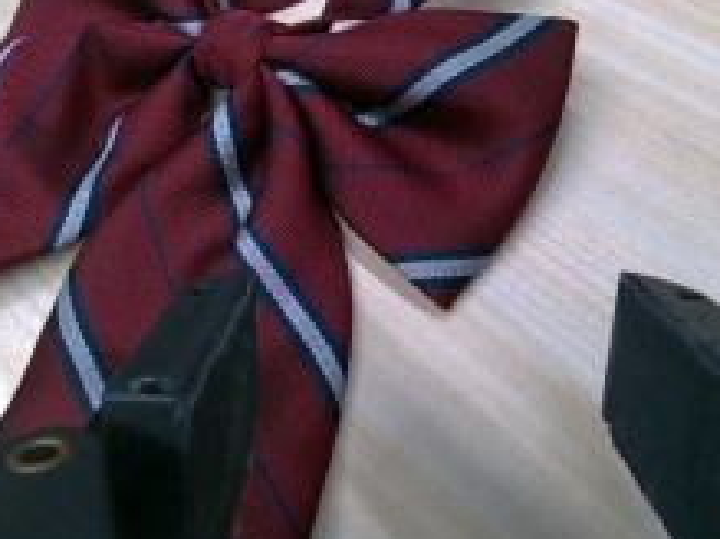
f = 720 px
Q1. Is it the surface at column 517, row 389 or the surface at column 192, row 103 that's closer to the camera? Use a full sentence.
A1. Looking at the surface at column 517, row 389 and the surface at column 192, row 103, the camera sits closer to the surface at column 517, row 389.

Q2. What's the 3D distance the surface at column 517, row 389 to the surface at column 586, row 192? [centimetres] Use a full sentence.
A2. The surface at column 586, row 192 lies at a distance from the surface at column 517, row 389 of about 4.1 cm.

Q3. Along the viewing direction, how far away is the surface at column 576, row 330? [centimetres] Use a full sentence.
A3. The surface at column 576, row 330 is at a depth of 12.6 cm.

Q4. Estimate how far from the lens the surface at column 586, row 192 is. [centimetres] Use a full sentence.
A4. The depth at the surface at column 586, row 192 is 13.6 cm.

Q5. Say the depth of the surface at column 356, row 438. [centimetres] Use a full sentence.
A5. The distance between the lens and the surface at column 356, row 438 is 12.6 cm.

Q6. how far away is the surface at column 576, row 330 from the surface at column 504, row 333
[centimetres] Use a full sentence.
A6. Measured in 3D, the distance from the surface at column 504, row 333 to the surface at column 576, row 330 is 1.3 cm.

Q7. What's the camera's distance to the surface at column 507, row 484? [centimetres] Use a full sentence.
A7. The surface at column 507, row 484 has a depth from the camera of 11.9 cm.

